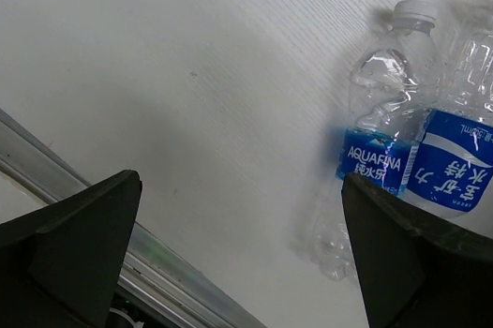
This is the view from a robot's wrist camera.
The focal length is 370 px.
What is the depth value of the blue-label bottles located at (x=386, y=126)?
Answer: The depth is 322 mm.
The blue-label bottles located at (x=386, y=126) right of the gripper? Return a boolean.
Answer: true
